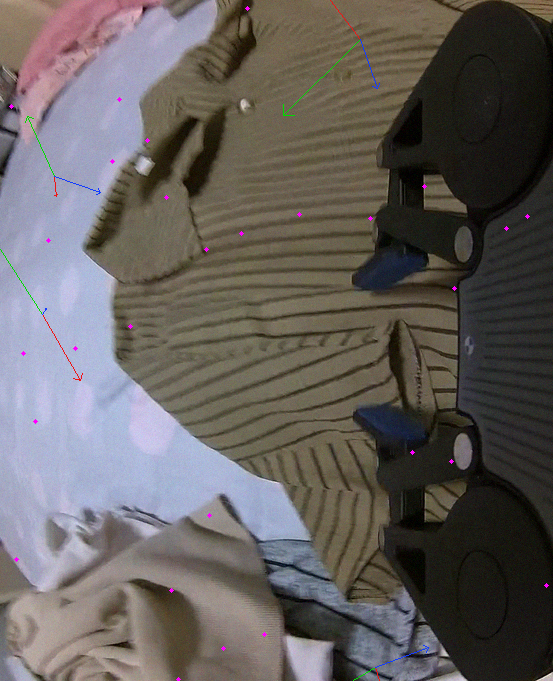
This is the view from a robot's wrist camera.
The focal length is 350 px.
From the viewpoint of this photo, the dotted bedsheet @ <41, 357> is 18.7in away.
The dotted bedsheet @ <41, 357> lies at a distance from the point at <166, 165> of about 14.6in.
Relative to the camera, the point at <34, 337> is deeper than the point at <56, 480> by 2.8in.
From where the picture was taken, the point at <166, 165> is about 12.2in away.
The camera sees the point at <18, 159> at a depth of 33.9in.
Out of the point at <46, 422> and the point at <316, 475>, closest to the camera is the point at <316, 475>.
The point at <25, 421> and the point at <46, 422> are 4.8in apart.
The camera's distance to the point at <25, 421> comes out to 20.1in.
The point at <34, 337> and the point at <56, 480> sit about 9.4in from each other.
